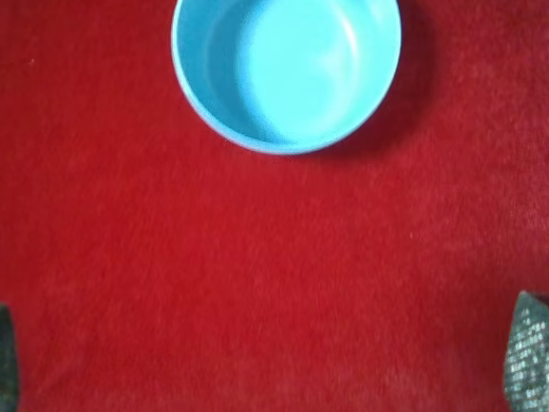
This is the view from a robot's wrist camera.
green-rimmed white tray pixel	not visible
